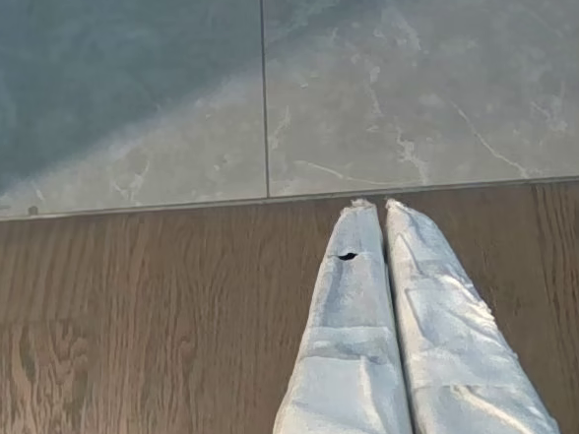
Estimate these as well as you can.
By how much does the camera's distance to the spot at pixel (130, 192) exceed its distance to the spot at pixel (71, 426)?
A. 0.056m B. 0.104m
Answer: B. 0.104m
Checking: how far is the spot at pixel (221, 163) from my camera right now?
A. 0.799m B. 1.488m
Answer: A. 0.799m
How far is it from the spot at pixel (71, 426) over to the spot at pixel (262, 355)?
A. 0.072m B. 0.218m C. 0.151m D. 0.104m
Answer: B. 0.218m
does the spot at pixel (389, 170) exceed 1.1m in distance from the camera
A. No B. Yes
Answer: A. No
The spot at pixel (221, 163) and the spot at pixel (130, 192): distance?
A. 0.115m B. 0.280m C. 0.179m D. 0.436m
Answer: A. 0.115m
